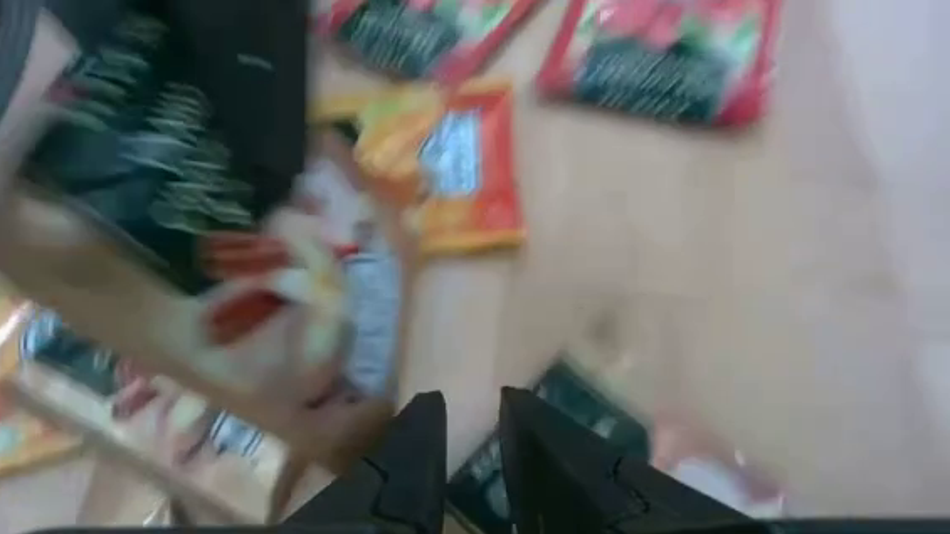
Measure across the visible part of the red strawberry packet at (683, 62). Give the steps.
Real size ≈ 6.8 cm
Endpoints: (543, 62), (774, 62)
Size in pixels = 774 − 543 = 231 px
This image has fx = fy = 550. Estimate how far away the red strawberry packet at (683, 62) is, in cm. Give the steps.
Distance = focal length × real size / size in pixels = 550 × 6.8 / 231 = 16.2 cm
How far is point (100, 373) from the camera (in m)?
0.137
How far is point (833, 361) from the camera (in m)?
0.122
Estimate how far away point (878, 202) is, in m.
0.139
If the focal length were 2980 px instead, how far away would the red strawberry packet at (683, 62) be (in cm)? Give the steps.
Distance = focal length × real size / size in pixels = 2980 × 6.8 / 231 = 87.7 cm
